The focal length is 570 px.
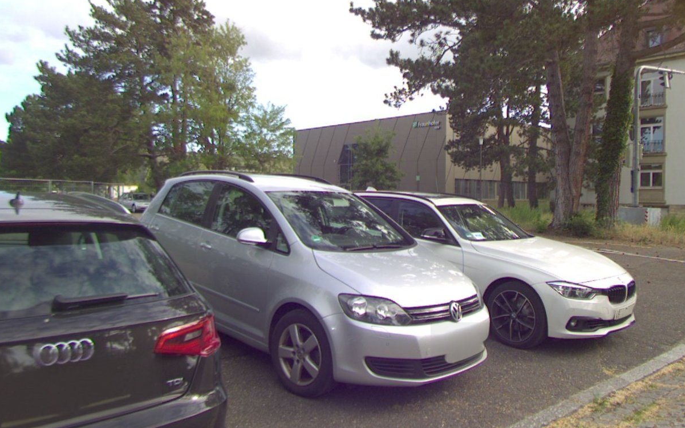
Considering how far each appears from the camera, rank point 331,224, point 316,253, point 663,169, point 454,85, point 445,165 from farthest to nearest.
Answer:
point 445,165 → point 663,169 → point 454,85 → point 331,224 → point 316,253

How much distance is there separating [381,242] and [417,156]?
5723cm

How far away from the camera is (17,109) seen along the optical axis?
218ft

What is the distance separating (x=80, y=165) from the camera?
41.6 metres

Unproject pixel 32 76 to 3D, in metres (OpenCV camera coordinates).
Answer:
(-23.87, -10.21, 43.37)

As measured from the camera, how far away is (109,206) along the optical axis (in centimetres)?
294

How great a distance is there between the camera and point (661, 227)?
18641 millimetres

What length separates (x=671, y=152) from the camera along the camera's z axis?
138 ft

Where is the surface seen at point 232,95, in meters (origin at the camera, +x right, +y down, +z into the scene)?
(-8.48, -8.85, 43.45)

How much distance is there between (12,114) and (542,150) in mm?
58898

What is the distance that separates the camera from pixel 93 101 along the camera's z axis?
146 feet

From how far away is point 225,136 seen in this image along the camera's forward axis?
139 ft

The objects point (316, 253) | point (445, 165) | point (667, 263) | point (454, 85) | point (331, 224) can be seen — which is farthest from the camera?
point (445, 165)

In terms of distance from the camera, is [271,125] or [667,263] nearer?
[667,263]

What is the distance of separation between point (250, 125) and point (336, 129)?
96.1ft

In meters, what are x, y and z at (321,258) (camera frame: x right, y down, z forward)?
(-0.16, 0.32, 4.29)

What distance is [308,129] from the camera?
7645 centimetres

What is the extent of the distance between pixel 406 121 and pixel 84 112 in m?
32.7

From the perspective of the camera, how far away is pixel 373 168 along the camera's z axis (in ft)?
153

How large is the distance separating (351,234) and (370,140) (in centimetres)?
4433

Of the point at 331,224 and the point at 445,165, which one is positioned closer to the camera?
the point at 331,224

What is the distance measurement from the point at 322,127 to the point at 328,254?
7073cm

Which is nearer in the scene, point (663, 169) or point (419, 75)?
point (419, 75)
